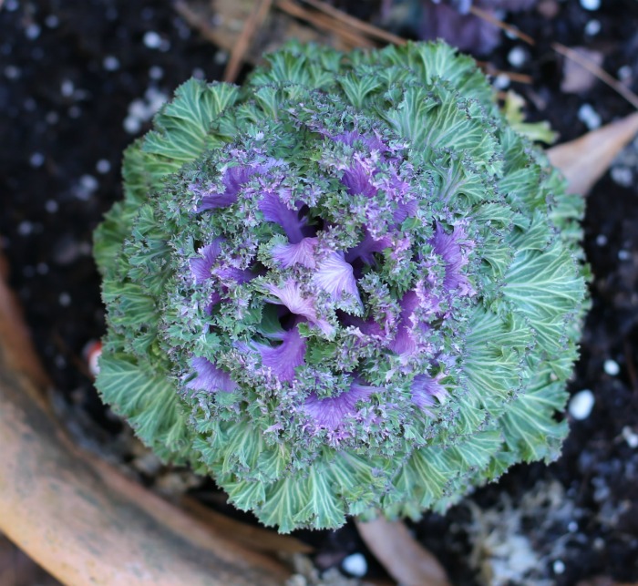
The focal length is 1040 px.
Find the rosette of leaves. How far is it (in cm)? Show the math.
Position in the image: (340, 284)
Endpoints: (96, 251), (581, 317)
Size in pixels = √((581 − 96)² + (317 − 251)²) = 489 px
Actual size ≈ 23.0 cm
Depth = focal length × actual size / size in pixels = 1040 × 23.0 / 489 = 48.9 cm
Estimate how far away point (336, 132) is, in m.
0.470
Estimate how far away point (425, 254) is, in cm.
46.0
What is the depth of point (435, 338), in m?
0.461
